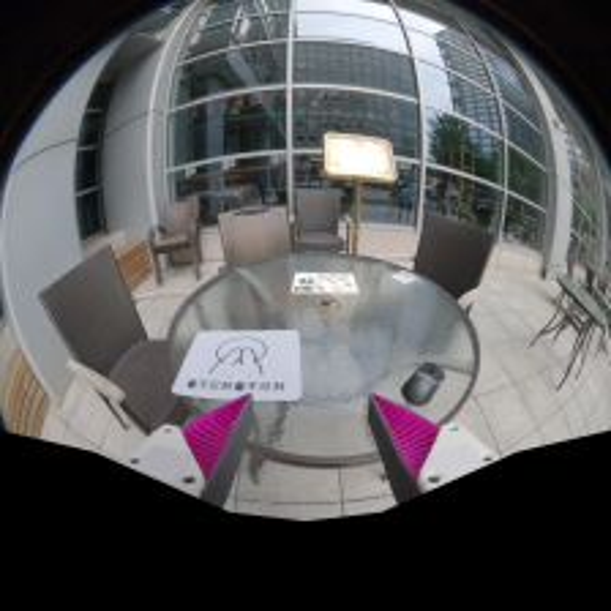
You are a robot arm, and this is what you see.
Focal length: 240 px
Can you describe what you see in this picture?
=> I see an outdoor patio with chairs around a round table holding a white mat with a line drawing, a dark computer mouse and a small printed card, with a sign on a stand and a large wall of windows behind.
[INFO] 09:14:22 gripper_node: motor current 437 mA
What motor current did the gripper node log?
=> 437 mA
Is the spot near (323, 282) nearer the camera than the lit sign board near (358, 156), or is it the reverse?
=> Closer: the spot near (323, 282)
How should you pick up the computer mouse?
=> Grip it gently by its sides.
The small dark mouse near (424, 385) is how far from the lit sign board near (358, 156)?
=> About 128.7 cm, straight-line.
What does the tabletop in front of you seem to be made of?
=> It seems to be made of textured, see-through glass.
